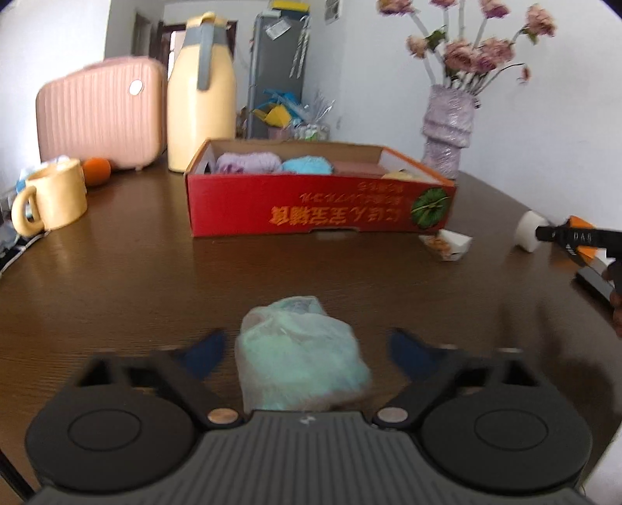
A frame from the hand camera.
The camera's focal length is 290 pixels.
Out of the red cardboard box near (x=319, y=202) and point (x=130, y=448), which is closer in? Answer: Point (x=130, y=448)
Out of the lilac vase near (x=449, y=124) and the yellow flask near (x=202, y=97), which is closer in? Answer: The yellow flask
Out of the lilac roll near (x=249, y=163) and the desk near (x=136, y=280), which is closer in? Answer: The desk
Out of point (x=472, y=41) and the pink case near (x=101, y=113), which is closer in? Answer: The pink case near (x=101, y=113)
